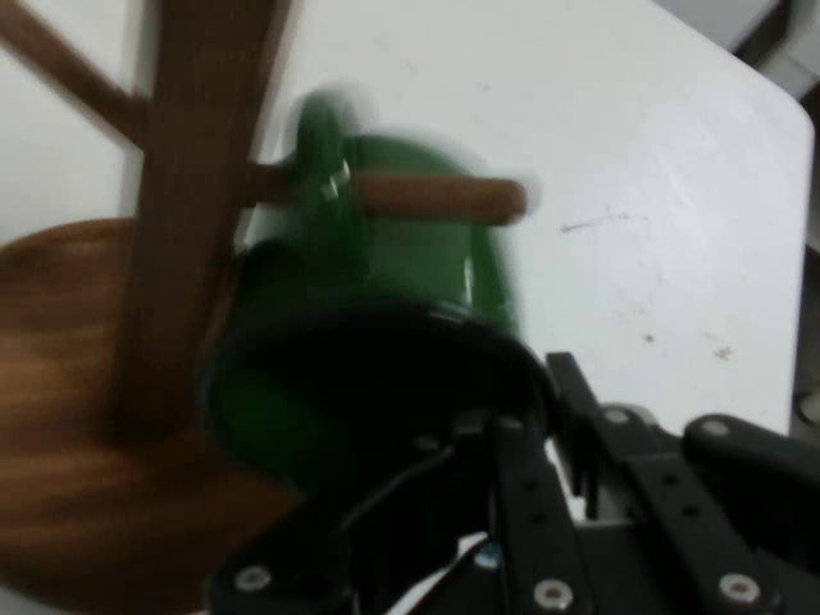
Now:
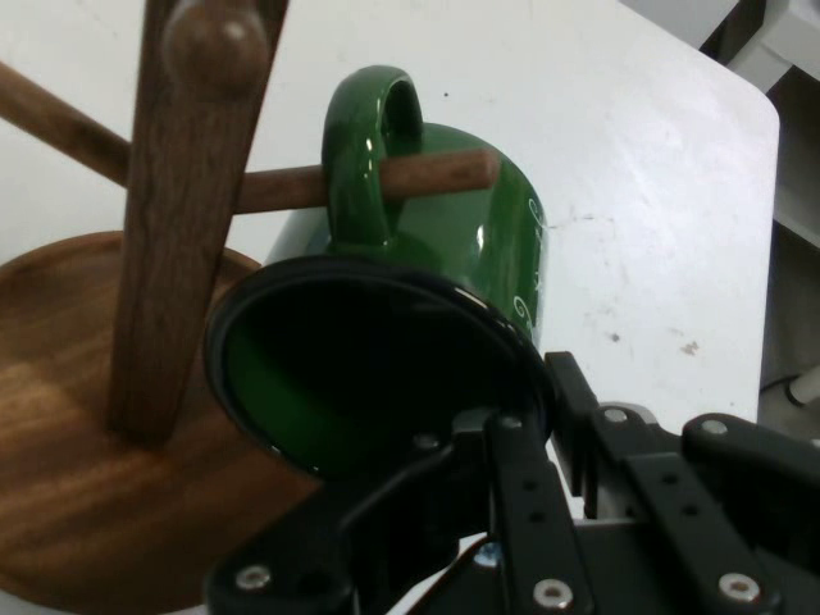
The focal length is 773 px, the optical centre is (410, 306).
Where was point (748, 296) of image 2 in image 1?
[781, 304]
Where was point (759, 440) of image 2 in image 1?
on the gripper
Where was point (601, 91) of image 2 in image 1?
[638, 91]
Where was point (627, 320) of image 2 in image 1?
[660, 322]
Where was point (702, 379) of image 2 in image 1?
[735, 385]
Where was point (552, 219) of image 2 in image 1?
[587, 217]
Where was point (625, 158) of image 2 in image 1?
[661, 159]
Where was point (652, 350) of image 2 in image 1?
[685, 353]
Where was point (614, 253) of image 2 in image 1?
[648, 253]
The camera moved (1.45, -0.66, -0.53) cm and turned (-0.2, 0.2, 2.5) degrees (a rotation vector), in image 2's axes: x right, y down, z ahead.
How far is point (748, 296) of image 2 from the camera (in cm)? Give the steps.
Same point in image 1: (781, 304)
Lens distortion: small
With the camera's turn undone = (781, 304) rotated by (0.2, -0.2, -2.5) degrees = (777, 285)
Disparity in x = 777 - 748 = 29 px
Pixels from centre = 777 - 410 = 367 px
Depth = (focal length * move right - pixels from centre * move ahead) / disparity = (773 * 1.45 - 367 * (-0.53)) / 29 = (1120.85 - (-194.51)) / 29 = 1315.36 / 29 = 45.4 cm
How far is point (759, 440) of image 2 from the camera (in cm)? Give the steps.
Same point in image 1: it moves with the camera, so can't triangulate
Depth: about 14.2 cm
